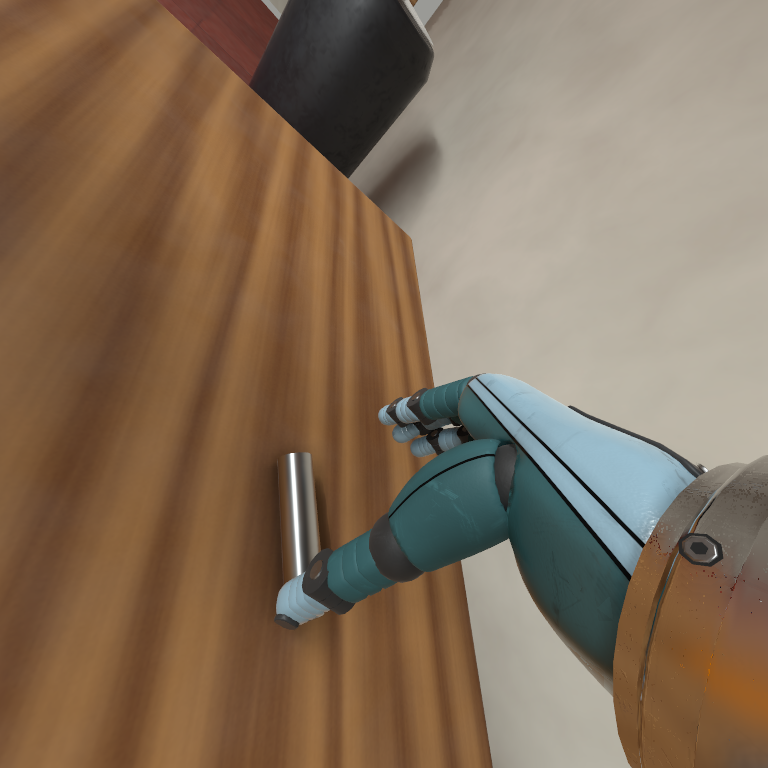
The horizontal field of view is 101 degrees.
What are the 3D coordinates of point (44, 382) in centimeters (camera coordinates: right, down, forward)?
(-15.4, -0.1, 14.4)

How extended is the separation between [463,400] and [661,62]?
137.6 cm

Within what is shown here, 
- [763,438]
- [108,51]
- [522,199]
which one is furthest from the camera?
[522,199]

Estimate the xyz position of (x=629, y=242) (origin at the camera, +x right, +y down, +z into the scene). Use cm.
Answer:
(59.6, -34.4, 77.0)

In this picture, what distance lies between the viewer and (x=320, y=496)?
0.221 meters

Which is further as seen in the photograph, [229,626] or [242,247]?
[242,247]

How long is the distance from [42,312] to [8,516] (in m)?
0.094

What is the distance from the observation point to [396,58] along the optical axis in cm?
109.0

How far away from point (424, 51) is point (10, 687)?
1669mm

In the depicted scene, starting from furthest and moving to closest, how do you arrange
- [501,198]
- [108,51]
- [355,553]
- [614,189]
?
[501,198], [614,189], [108,51], [355,553]

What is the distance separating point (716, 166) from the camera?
2.269 ft

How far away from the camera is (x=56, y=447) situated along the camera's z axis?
0.139 meters

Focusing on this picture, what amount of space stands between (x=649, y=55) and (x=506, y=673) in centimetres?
163.4

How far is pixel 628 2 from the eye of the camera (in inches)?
40.15

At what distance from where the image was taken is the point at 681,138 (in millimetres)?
764

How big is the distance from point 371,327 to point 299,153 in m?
0.245

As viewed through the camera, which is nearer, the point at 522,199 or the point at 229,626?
the point at 229,626

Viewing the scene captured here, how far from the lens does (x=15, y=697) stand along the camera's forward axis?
108 millimetres

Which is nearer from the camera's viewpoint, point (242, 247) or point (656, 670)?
point (656, 670)

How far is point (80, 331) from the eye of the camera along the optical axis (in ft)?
0.530

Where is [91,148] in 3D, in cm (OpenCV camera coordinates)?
(-18.9, -15.2, 20.5)

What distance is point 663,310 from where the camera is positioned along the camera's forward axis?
674 mm

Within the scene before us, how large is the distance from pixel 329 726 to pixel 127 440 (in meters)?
0.184
